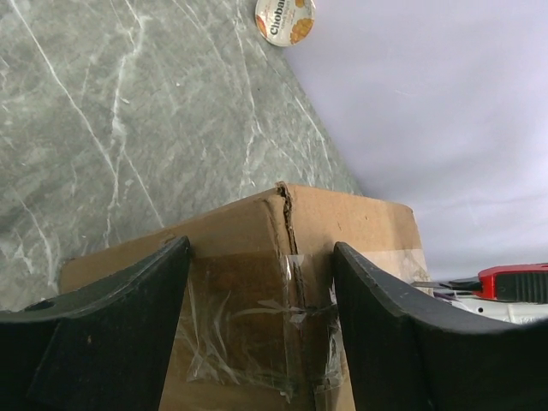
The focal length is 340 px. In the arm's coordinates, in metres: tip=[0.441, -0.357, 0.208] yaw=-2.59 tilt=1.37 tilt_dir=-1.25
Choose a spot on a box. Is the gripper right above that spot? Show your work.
Box: at (258, 346)
Spot straight below the gripper: (259, 247)
Offset right in the image ~ -0.009 m
Offset up in the image ~ -0.041 m
Image right, in the arm's axes = (cos(yaw), sin(yaw)) = (cos(-2.59), sin(-2.59)) = (-0.852, -0.524)
Image up, in the arm's axes = (-sin(yaw), cos(yaw)) = (0.524, -0.852)
Move = offset right * image right + offset up * image up = -0.009 * (-0.852, -0.524) + (-0.041) * (0.524, -0.852) = (-0.014, 0.040) m
Target = tip + move = (0.441, -0.357) + (-0.014, 0.040) = (0.427, -0.317) m
Length of the move = sqrt((-0.014)**2 + 0.040**2) = 0.042 m
Lined up (within 0.02 m)? 0.042 >= 0.02, so no
